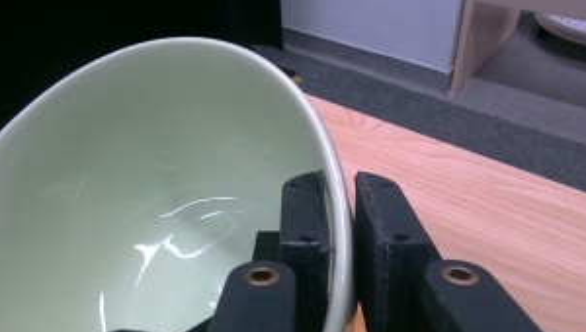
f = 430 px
Query: Give the depth of the point at (516,110) relative to the camera. Give it in feet. Leave out the unit.
Result: 4.6
Query: Please estimate how far the point at (518,178) lies from the point at (579,83). Give it in feet. Leave out the unit.
Result: 4.7
Query: For this image, determine the depth of the point at (434,90). Give it in feet. Leave out the unit.
Result: 5.0
Query: Which is further off, the point at (362,127) or the point at (579,83)?
Result: point at (579,83)
Query: Which has the larger distance to the camera, the point at (485,73) or the point at (518,178)?
Result: point at (485,73)
Query: What distance is there between the point at (516,110) and the point at (362,127)? Give it in feet. Leave out the unit.
Result: 3.9
Query: Find the real distance, not the image one, between the point at (434,90) and the point at (485,73). Give it in feet. Leave out the unit.
Result: 0.8
